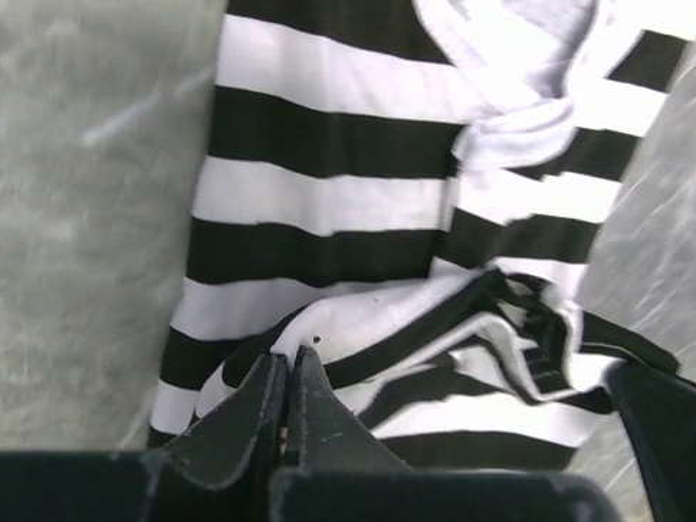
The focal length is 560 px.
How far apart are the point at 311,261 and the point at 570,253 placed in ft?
0.416

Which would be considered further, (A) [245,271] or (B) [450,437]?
(B) [450,437]

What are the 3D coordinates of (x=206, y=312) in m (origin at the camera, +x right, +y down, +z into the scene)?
(-0.047, 0.017, 0.182)

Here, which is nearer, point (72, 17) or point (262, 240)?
point (72, 17)

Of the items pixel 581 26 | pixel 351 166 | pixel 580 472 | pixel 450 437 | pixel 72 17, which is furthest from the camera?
pixel 580 472

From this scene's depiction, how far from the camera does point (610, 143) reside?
0.778 ft

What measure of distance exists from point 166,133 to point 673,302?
0.294 meters

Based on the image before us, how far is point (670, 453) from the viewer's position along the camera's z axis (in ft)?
0.632

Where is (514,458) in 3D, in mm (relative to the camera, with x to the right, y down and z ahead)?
(72, 86, 245)

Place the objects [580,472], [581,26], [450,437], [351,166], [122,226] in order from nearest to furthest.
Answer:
[122,226]
[351,166]
[581,26]
[450,437]
[580,472]

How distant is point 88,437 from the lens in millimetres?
183

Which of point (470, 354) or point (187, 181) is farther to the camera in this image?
point (470, 354)

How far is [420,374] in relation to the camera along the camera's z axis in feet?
0.699

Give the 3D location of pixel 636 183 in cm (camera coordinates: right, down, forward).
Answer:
(13.5, -3.6, 27.3)

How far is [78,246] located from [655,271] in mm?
282

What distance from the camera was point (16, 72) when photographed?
14.0 centimetres

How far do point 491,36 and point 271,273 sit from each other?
0.356 feet

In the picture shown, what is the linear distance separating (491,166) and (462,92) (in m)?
0.028

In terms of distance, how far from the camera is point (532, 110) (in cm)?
20.8

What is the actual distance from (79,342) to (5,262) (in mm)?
33

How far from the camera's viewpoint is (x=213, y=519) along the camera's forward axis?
1.73 inches

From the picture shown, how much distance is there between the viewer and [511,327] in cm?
19.9

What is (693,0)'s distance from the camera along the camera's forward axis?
0.226 m
